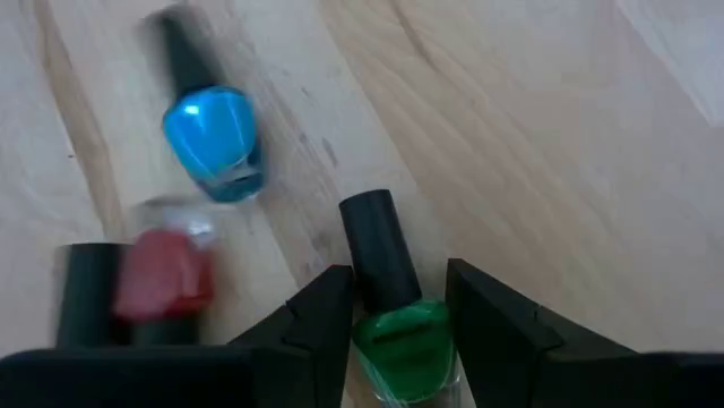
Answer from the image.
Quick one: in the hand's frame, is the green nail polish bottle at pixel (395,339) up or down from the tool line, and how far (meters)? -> To bring the jaws onto the green nail polish bottle at pixel (395,339) vertically in the wrist view, the gripper should travel 0.007m down.
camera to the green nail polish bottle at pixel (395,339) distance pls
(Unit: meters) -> Relative to the camera, the green nail polish bottle at pixel (395,339) sits at a depth of 0.092m.
